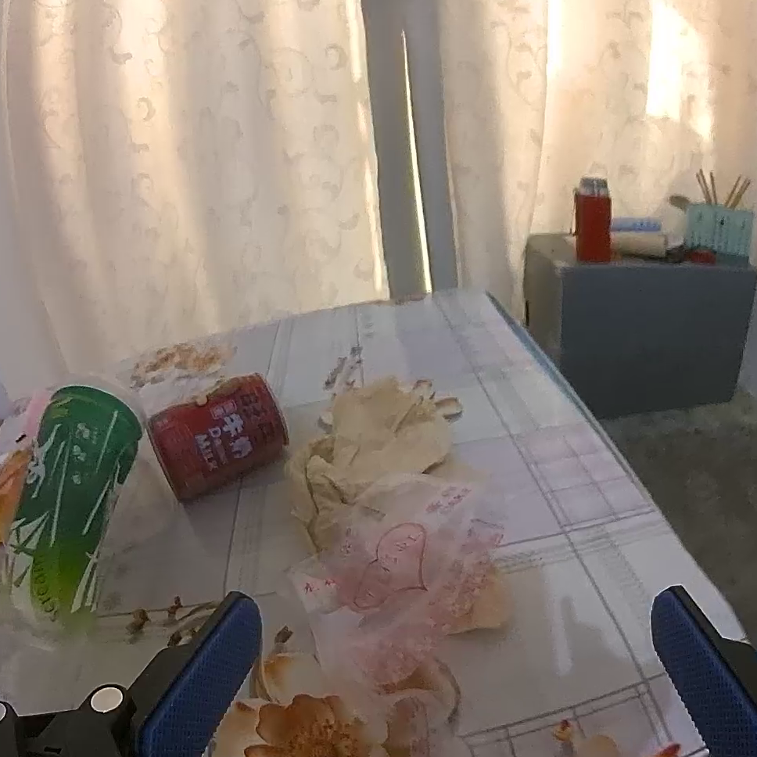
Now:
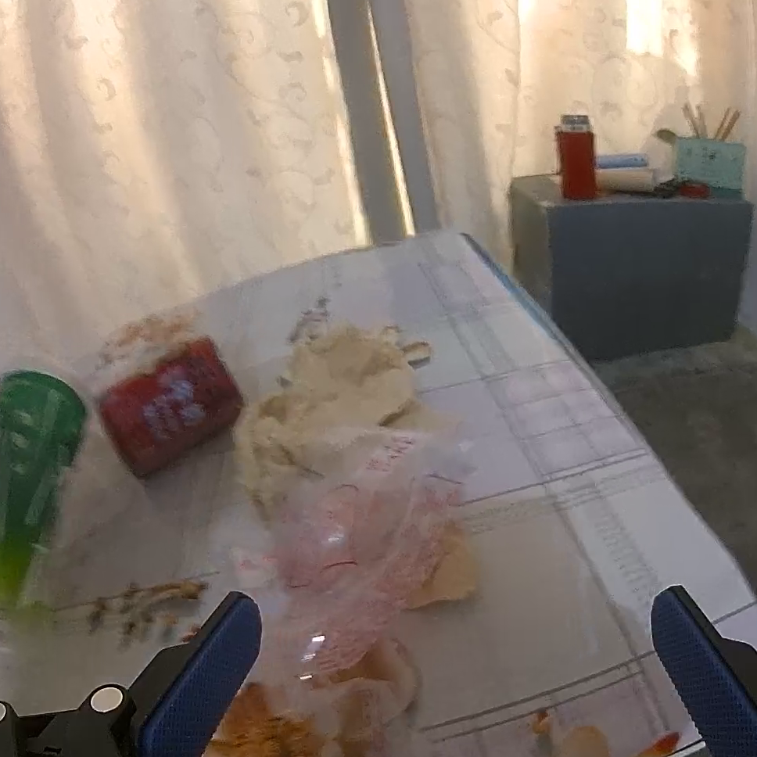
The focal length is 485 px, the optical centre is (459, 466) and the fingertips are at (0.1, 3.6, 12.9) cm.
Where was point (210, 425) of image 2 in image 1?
[255, 458]
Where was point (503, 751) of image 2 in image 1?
[531, 755]
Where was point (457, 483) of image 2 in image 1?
[500, 528]
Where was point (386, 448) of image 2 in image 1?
[445, 495]
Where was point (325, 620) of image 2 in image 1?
[375, 641]
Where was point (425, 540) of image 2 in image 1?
[469, 575]
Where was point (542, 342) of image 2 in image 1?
[562, 405]
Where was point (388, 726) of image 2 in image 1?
[433, 732]
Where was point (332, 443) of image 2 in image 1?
[388, 486]
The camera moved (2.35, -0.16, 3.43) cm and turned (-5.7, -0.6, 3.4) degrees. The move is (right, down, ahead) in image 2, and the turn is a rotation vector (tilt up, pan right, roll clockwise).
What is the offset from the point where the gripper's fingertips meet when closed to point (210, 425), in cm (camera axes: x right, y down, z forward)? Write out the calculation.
In image 1: (255, 458)
Lens distortion: too large to triangulate
Depth ≈ 31.6 cm
Right of the camera ≈ -17.9 cm
Down from the camera ≈ -3.0 cm
Offset = (right, down, depth) - fingertips = (-17.9, -3.0, 31.6) - (0.1, 3.6, 12.9) = (-18.0, -6.6, 18.7) cm
Between the fingers? no
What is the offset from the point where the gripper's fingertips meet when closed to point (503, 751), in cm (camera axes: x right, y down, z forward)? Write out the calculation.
In image 1: (531, 755)
Lens distortion: too large to triangulate
Depth ≈ 15.3 cm
Right of the camera ≈ 1.6 cm
Down from the camera ≈ 10.3 cm
Offset = (right, down, depth) - fingertips = (1.6, 10.3, 15.3) - (0.1, 3.6, 12.9) = (1.5, 6.7, 2.4) cm
Between the fingers? no
